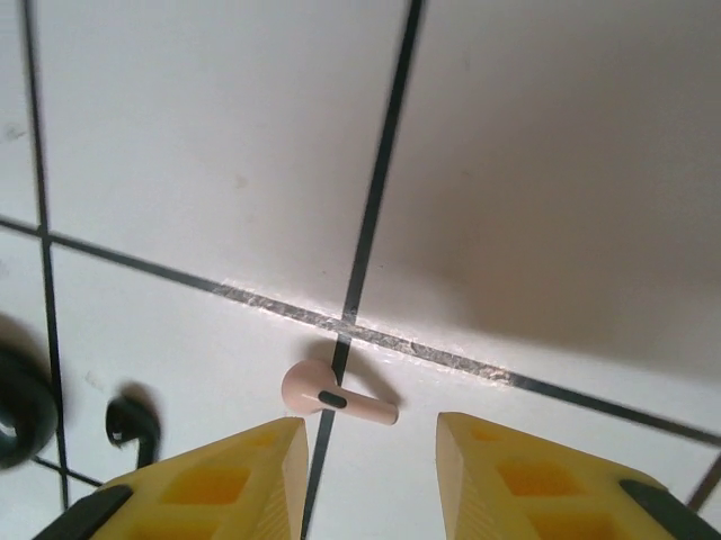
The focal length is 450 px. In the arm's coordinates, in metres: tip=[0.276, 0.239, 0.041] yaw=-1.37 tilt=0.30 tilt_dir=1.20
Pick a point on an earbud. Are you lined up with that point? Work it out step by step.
Earbud: at (128, 419)
Going straight down, the gripper lands at: (397, 366)
Error right in the picture ≈ -0.089 m
Error up in the picture ≈ -0.028 m
Picture right, in the arm's axes = (cos(yaw), sin(yaw)) = (cos(-1.37), sin(-1.37)) = (0.199, -0.980)
Picture up, in the arm's axes = (-sin(yaw), cos(yaw)) = (0.980, 0.199)
Move = error right · picture right + error up · picture up = -0.089 · (0.199, -0.980) + (-0.028) · (0.980, 0.199) = (-0.045, 0.082) m
New position = tip + move = (0.276, 0.239) + (-0.045, 0.082) = (0.231, 0.321) m
Distance to move = √((-0.045)² + 0.082²) = 0.094 m
Lined up (within 0.02 m)? 0.094 ≥ 0.02, so no
